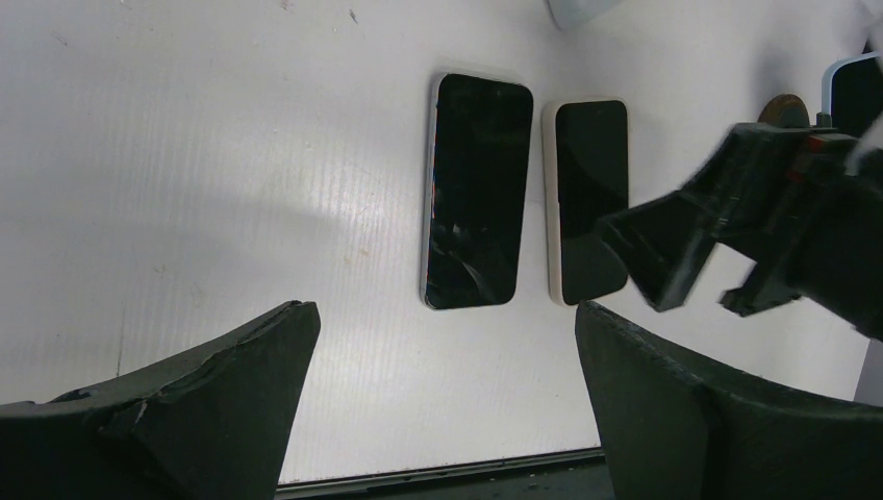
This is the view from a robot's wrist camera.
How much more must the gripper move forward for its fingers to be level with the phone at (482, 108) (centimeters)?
About 16.4 cm
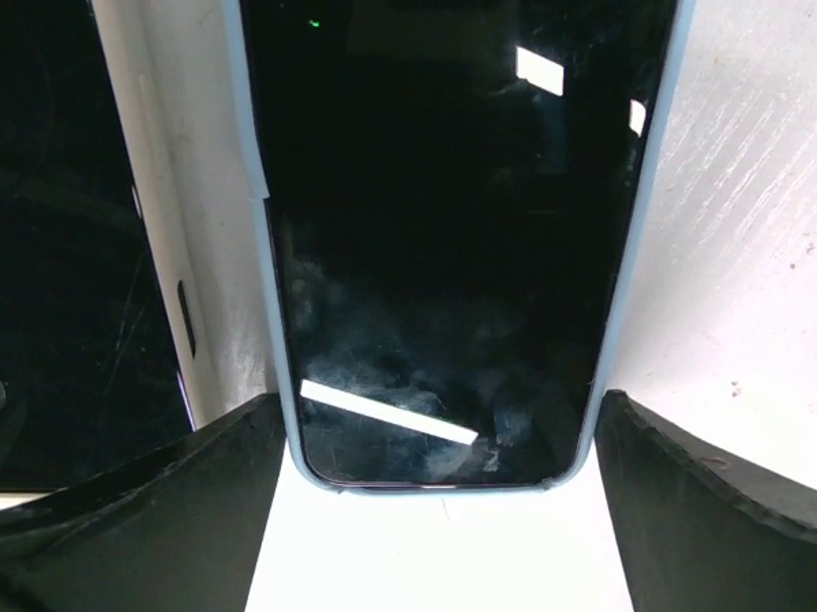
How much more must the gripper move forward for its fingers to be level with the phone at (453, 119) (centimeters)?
About 1.5 cm
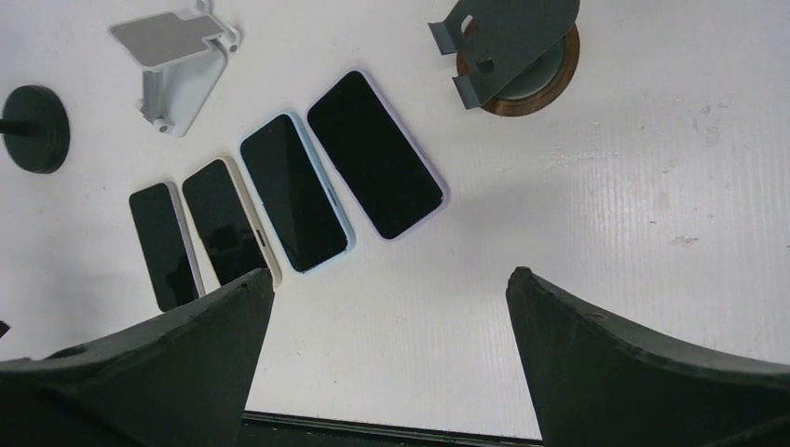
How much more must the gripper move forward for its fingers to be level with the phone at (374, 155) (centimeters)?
About 19.7 cm
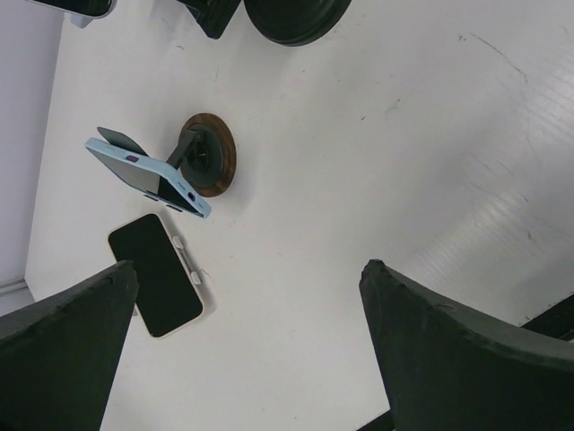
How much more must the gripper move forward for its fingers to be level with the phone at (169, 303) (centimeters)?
About 13.7 cm
